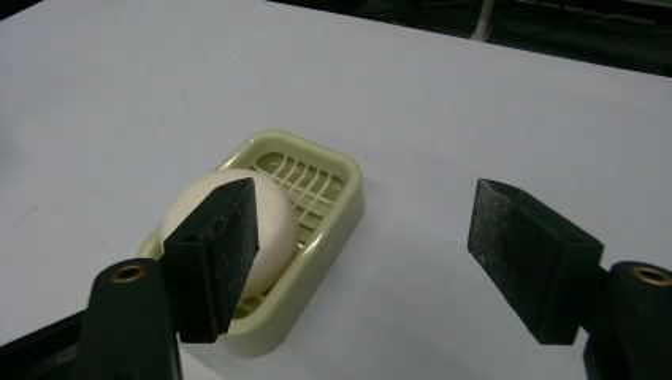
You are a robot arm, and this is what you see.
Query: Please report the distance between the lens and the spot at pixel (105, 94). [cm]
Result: Looks like 32.4 cm.
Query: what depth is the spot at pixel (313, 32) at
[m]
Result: Estimated at 0.363 m.
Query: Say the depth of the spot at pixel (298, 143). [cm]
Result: The spot at pixel (298, 143) sits about 22.3 cm away.
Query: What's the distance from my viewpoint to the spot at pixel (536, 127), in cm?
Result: The spot at pixel (536, 127) sits about 26.0 cm away.
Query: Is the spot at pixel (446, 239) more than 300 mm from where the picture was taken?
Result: no
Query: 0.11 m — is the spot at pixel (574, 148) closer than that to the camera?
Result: no
